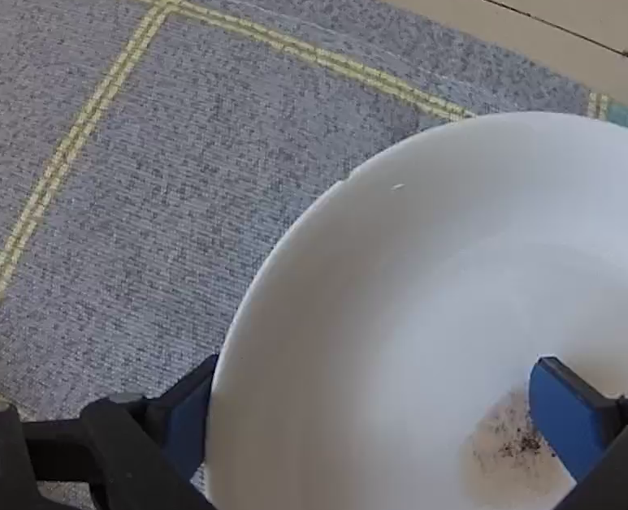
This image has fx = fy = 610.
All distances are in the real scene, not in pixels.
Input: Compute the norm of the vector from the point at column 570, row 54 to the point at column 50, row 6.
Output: ~20.1 centimeters
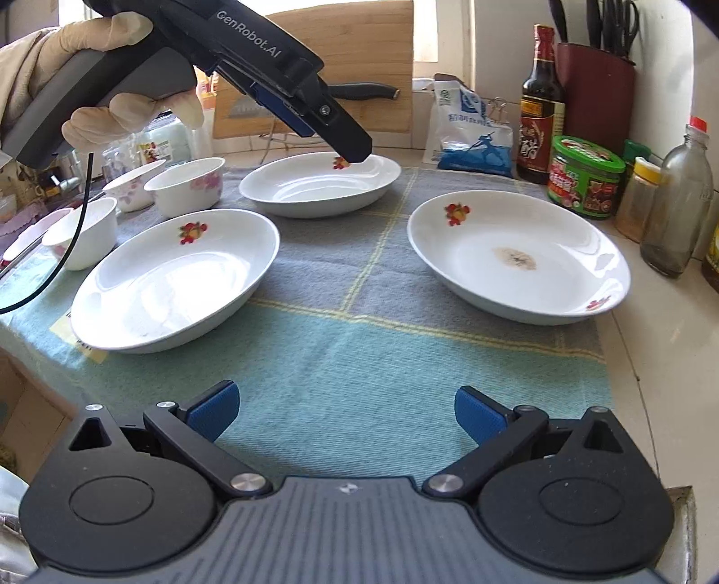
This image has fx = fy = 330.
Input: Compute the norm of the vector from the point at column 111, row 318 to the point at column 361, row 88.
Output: ~44.5 centimeters
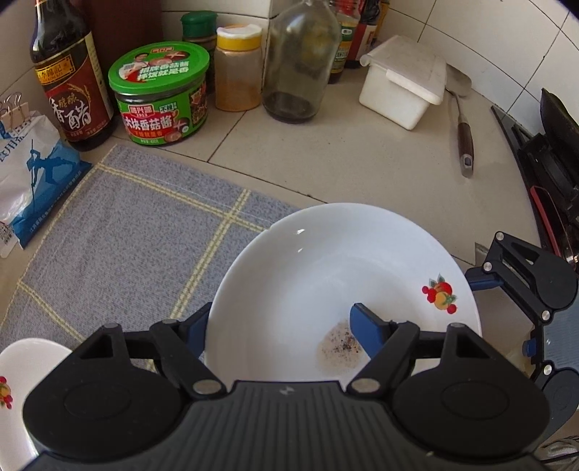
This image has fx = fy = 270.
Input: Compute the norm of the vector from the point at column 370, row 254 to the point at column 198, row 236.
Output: ~13.1 centimeters
